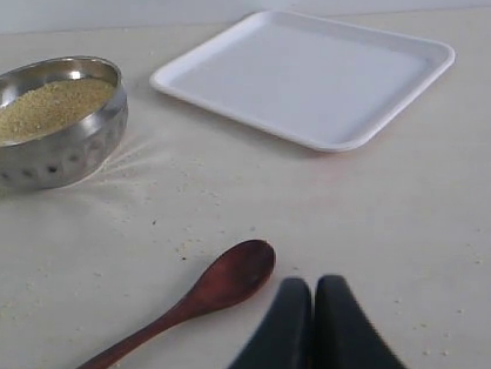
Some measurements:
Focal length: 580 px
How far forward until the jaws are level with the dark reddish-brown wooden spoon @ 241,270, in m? 0.216
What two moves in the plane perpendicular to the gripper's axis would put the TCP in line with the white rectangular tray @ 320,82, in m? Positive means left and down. (-0.010, +0.048)
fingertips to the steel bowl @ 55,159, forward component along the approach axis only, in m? 0.302
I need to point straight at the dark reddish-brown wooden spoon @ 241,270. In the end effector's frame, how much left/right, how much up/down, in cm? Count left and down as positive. (+4.4, +11.8)
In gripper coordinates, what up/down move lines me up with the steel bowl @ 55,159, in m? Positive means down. +0.074
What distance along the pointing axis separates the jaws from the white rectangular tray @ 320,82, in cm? 44.2
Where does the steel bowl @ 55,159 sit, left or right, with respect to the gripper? left
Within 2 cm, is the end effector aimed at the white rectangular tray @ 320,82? no
